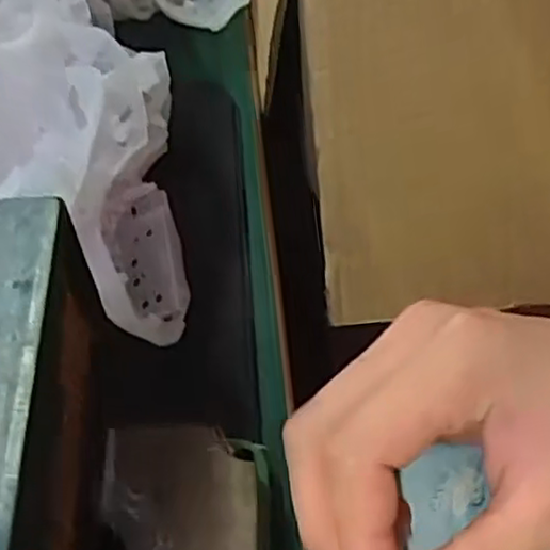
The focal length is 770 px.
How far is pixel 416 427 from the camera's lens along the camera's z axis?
0.622 feet

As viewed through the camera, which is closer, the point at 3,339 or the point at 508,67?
the point at 3,339

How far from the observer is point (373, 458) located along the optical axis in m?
0.186

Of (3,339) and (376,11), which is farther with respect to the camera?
(376,11)

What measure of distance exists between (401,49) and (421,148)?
0.058m

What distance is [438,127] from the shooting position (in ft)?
1.446

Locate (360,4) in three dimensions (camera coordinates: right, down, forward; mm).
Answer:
(44, -132, 403)

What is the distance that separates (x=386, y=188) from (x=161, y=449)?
8.48 inches

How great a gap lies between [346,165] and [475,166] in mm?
77

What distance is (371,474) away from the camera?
0.185 metres

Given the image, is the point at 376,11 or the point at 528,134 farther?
the point at 528,134

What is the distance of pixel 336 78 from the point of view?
42.1cm

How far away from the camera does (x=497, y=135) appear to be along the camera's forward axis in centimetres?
44.6

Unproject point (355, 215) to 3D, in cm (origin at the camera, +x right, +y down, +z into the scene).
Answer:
(4.7, -3.3, 45.6)

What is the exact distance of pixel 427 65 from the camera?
1.377 feet

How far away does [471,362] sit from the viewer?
0.634ft

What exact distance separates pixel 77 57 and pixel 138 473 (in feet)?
0.537

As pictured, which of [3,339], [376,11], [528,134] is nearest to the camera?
[3,339]

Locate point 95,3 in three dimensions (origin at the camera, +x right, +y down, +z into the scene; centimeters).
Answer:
(-9.7, -14.6, 45.6)

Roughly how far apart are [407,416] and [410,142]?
0.915 ft

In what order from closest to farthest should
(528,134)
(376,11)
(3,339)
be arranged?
1. (3,339)
2. (376,11)
3. (528,134)

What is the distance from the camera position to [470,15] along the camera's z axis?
15.98 inches

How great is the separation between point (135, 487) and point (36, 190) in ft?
0.390
